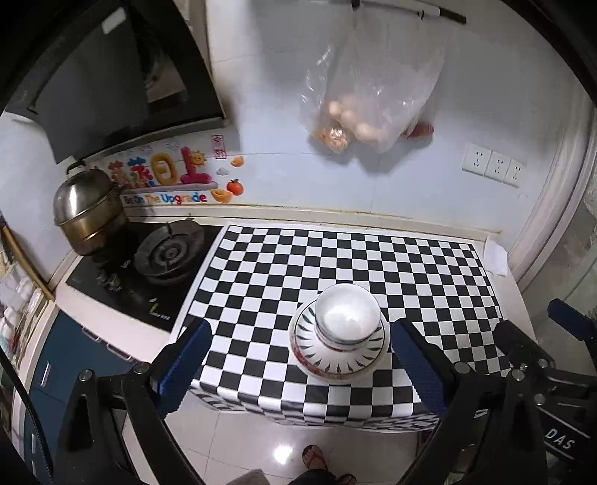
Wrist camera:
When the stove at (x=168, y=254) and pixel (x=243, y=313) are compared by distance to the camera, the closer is pixel (x=243, y=313).
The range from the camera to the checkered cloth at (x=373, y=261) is 60.3 centimeters.
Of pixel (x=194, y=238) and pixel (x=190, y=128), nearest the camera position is pixel (x=190, y=128).
